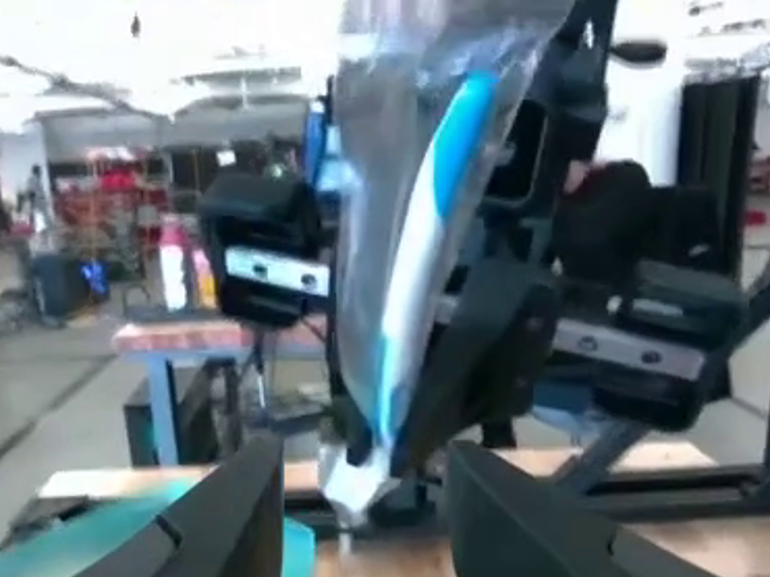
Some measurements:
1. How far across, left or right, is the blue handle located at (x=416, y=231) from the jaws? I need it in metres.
right: 0.009 m
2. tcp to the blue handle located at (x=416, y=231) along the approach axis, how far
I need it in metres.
0.020 m
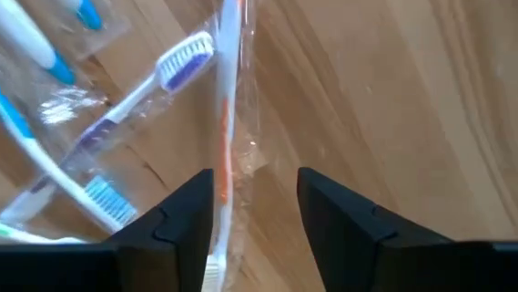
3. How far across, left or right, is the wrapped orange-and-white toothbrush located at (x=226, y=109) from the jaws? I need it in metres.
left: 0.014 m
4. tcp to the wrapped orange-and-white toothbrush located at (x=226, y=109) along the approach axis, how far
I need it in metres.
0.048 m
